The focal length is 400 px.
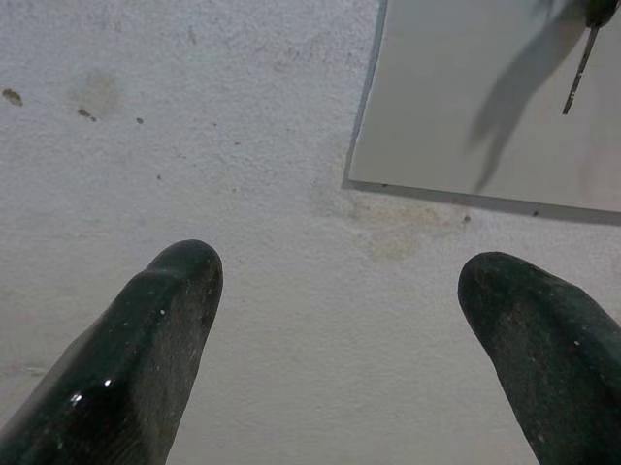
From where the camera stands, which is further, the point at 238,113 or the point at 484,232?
the point at 484,232

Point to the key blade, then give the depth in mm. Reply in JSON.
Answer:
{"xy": [577, 78], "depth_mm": 226}

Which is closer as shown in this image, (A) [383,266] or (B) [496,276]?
(B) [496,276]

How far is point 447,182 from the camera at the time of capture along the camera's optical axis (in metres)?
0.251

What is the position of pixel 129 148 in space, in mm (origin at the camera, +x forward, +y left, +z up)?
(215, 100, 45)

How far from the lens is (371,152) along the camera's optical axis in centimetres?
23.5

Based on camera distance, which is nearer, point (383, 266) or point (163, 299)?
point (163, 299)

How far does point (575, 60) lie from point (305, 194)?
174 millimetres

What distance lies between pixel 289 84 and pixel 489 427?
361mm

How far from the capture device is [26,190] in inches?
8.53

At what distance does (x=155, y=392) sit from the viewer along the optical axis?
6.5cm

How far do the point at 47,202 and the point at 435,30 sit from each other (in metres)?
0.234

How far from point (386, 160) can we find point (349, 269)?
3.11 inches

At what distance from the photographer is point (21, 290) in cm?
24.2

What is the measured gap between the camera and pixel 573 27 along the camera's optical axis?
0.217 meters

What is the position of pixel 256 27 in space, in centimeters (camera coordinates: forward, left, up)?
(19.9, 2.9, 10.4)

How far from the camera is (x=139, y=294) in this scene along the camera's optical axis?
0.070m

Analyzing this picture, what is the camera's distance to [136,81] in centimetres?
20.1
